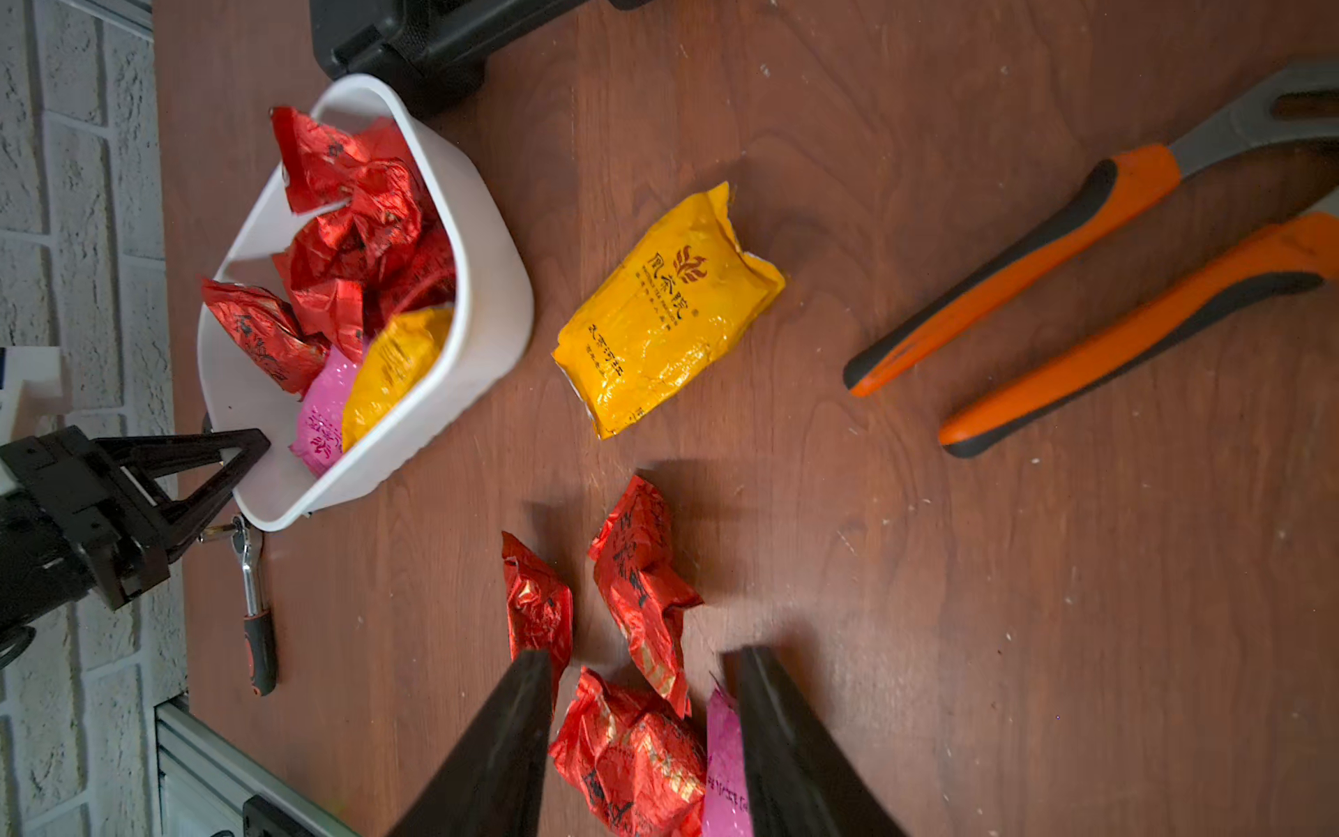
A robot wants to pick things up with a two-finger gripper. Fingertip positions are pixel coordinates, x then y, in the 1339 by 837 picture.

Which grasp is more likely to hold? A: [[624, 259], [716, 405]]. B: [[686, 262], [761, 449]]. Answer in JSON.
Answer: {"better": "A", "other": "finger_hits_object"}

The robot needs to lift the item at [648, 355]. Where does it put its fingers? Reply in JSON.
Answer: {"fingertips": [[635, 241], [712, 414]]}

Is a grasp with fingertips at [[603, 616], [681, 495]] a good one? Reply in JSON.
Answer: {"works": true}

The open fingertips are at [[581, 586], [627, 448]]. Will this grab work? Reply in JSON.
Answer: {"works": false, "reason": "slips"}

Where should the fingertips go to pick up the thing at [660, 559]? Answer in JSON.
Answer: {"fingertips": [[619, 657], [686, 485]]}

